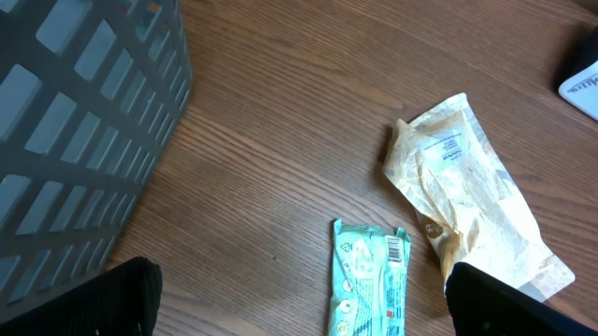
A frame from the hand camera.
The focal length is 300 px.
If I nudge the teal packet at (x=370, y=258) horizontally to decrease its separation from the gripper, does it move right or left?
Left
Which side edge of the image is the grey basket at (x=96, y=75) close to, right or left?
Left
